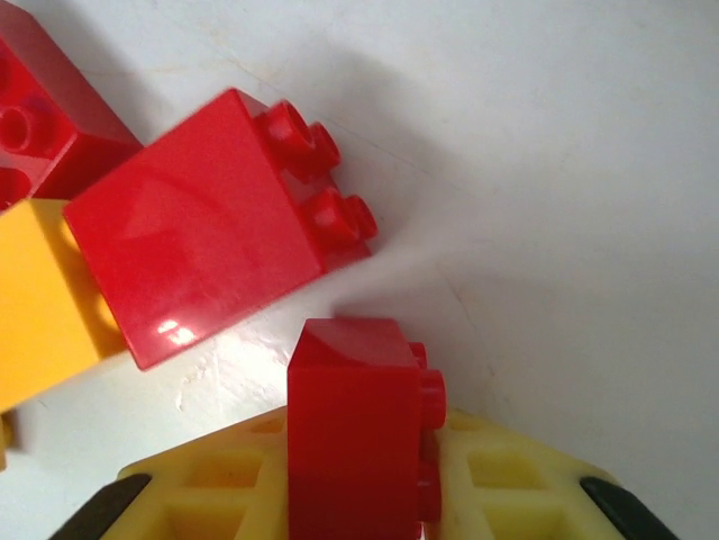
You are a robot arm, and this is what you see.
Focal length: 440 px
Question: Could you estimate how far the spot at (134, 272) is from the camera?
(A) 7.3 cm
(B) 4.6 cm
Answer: (A)

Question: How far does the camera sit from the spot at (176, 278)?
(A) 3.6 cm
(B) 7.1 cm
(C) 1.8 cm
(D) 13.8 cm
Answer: (B)

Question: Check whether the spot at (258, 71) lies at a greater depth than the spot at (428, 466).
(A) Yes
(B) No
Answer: (A)

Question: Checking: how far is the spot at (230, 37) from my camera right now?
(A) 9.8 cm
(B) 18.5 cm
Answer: (A)

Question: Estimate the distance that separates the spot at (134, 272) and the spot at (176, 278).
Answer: 0.8 cm

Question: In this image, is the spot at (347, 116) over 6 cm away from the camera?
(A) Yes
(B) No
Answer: (A)

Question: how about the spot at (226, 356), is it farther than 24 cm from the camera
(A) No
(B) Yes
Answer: (A)

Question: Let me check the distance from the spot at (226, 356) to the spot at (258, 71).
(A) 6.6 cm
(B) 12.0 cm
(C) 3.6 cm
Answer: (A)

